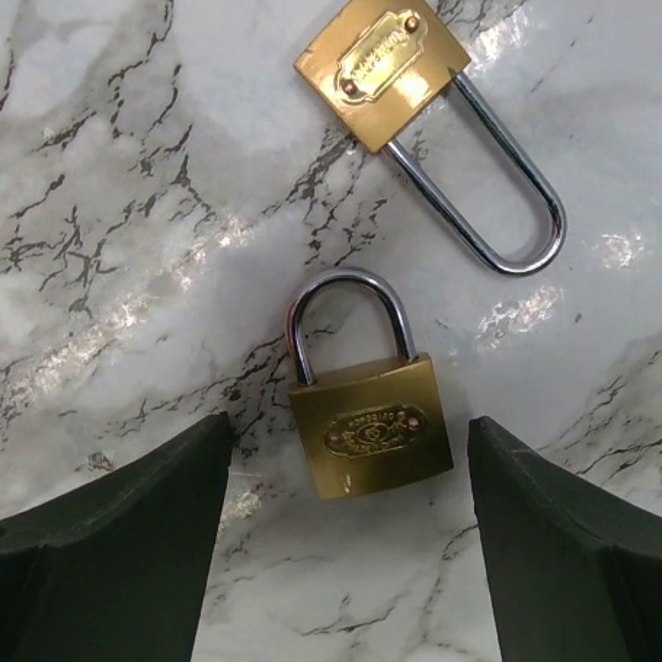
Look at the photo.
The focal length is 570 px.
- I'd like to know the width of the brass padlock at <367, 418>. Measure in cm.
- I'd put it at 3.5 cm.
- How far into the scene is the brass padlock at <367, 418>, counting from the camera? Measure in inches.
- About 5.6 in.
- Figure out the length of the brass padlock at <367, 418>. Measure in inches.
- I'd say 2.3 in.
